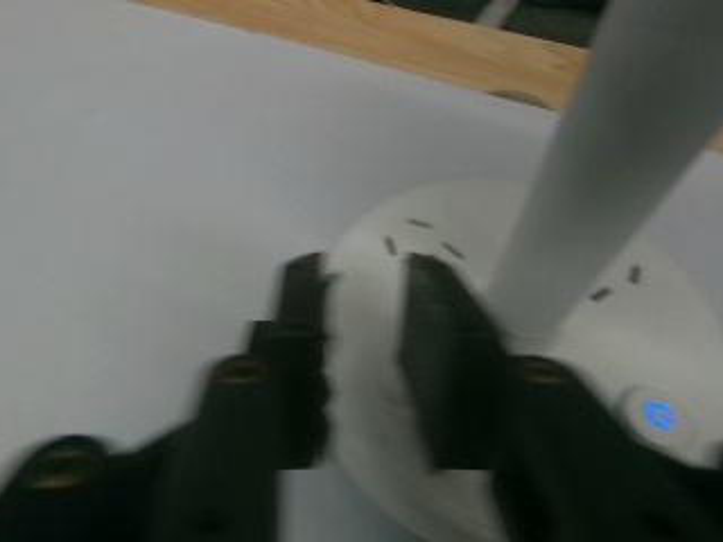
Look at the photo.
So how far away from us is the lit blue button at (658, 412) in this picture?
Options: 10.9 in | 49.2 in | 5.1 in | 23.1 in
5.1 in

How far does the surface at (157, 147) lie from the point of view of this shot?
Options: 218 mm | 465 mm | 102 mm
218 mm

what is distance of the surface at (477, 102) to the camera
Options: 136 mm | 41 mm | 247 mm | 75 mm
247 mm

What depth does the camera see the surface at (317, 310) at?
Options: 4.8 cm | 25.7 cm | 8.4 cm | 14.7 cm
8.4 cm

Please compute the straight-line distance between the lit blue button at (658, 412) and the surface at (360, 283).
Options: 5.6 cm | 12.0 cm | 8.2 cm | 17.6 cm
8.2 cm

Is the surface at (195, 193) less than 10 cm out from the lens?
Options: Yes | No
No

